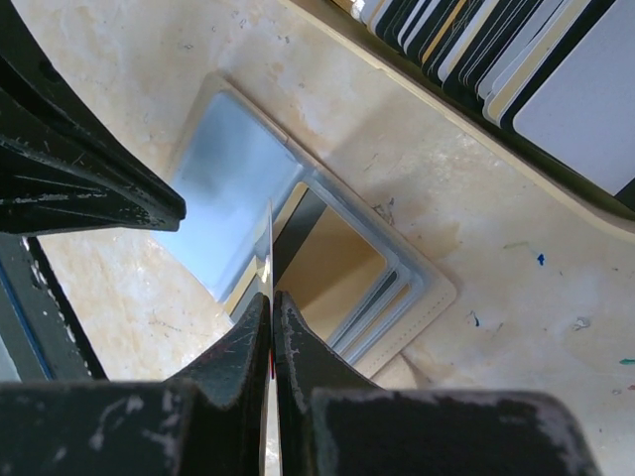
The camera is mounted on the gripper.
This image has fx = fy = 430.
camera range to the spot at pixel 626,432: 0.156m.
the spot at pixel 451,42 z distance from camera: 0.134m.
sensor-to-spot at pixel 631,297 distance: 0.149m.
the spot at pixel 579,446 distance from lens: 0.033m.
closer to camera (the spot at pixel 135,85 vs the spot at pixel 432,209): The spot at pixel 432,209.
